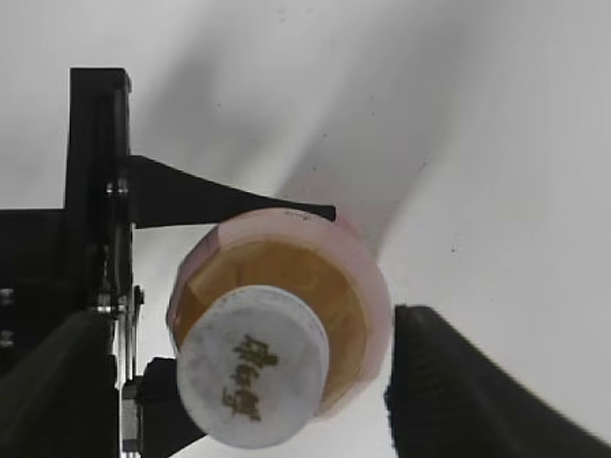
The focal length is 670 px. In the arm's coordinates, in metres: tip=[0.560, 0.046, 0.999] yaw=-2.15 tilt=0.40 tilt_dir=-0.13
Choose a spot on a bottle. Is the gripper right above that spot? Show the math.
Bottle: pixel (280, 310)
Going straight down, the gripper lands at: (258, 347)
Error right in the image ~ 0.003 m
Error up in the image ~ 0.006 m
Image right, in the arm's axes = (cos(yaw), sin(yaw)) = (cos(-2.15), sin(-2.15)) = (-0.547, -0.837)
Image up, in the arm's axes = (-sin(yaw), cos(yaw)) = (0.837, -0.547)
Move = error right * image right + error up * image up = 0.003 * (-0.547, -0.837) + 0.006 * (0.837, -0.547) = (0.003, -0.006) m
Goal = tip + move = (0.560, 0.046) + (0.003, -0.006) = (0.563, 0.040) m
Length of the move = sqrt(0.003**2 + (-0.006)**2) = 0.007 m
Lined up (within 0.02 m)? 0.007 < 0.02, so yes
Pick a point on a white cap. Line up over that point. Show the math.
White cap: pixel (252, 357)
Going straight down, the gripper lands at: (258, 347)
Error right in the image ~ -0.001 m
Error up in the image ~ -0.003 m
Image right, in the arm's axes = (cos(yaw), sin(yaw)) = (cos(-2.15), sin(-2.15)) = (-0.547, -0.837)
Image up, in the arm's axes = (-sin(yaw), cos(yaw)) = (0.837, -0.547)
Move = error right * image right + error up * image up = -0.001 * (-0.547, -0.837) + (-0.003) * (0.837, -0.547) = (-0.002, 0.002) m
Goal = tip + move = (0.560, 0.046) + (-0.002, 0.002) = (0.558, 0.048) m
Length of the move = sqrt((-0.002)**2 + 0.002**2) = 0.003 m
Lined up before moving (within 0.02 m)? 0.003 < 0.02, so yes
